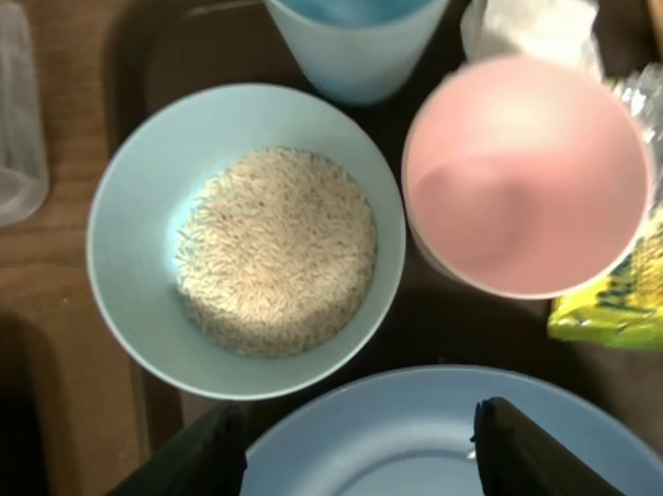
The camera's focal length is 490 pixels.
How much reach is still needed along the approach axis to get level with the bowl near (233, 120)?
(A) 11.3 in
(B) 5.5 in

(B) 5.5 in

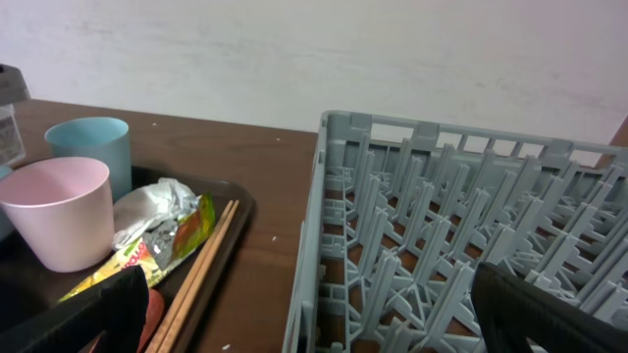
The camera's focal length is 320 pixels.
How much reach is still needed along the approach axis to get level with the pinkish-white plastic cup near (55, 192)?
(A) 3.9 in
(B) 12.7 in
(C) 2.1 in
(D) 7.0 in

(D) 7.0 in

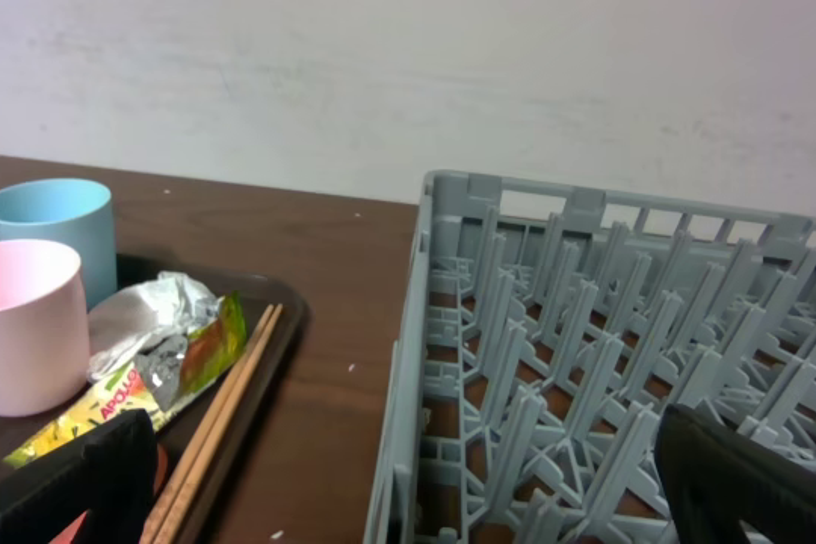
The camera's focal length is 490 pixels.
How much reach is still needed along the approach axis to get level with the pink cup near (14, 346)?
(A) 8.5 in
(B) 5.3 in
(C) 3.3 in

(B) 5.3 in

